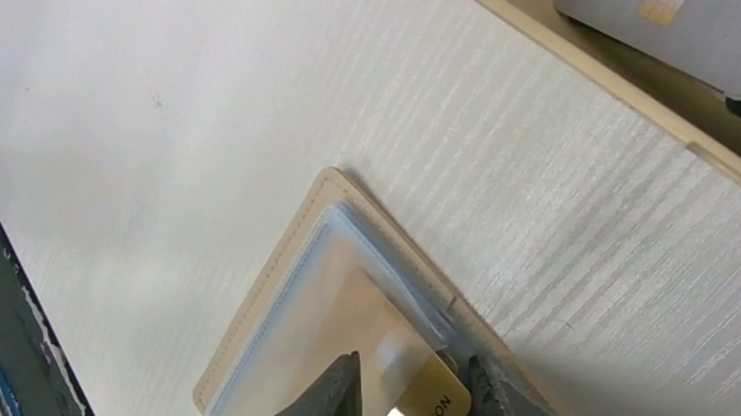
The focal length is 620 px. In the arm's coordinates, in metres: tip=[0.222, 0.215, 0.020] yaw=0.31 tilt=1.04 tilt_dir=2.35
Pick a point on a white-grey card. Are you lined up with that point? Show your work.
White-grey card: pixel (714, 9)
Going straight down, the gripper lands at: (422, 364)
Offset right in the image ≈ 0.067 m
Offset up in the image ≈ 0.066 m
Image right, in the arm's axes = (cos(yaw), sin(yaw)) = (cos(0.31), sin(0.31)) = (0.952, 0.305)
Image up, in the arm's axes = (-sin(yaw), cos(yaw)) = (-0.305, 0.952)
Move = offset right * image right + offset up * image up = 0.067 * (0.952, 0.305) + 0.066 * (-0.305, 0.952) = (0.044, 0.083) m
New position = tip + move = (0.222, 0.215) + (0.044, 0.083) = (0.266, 0.298) m
Length of the move = sqrt(0.044^2 + 0.083^2) = 0.094 m
Lined up (within 0.02 m)? 0.094 >= 0.02, so no
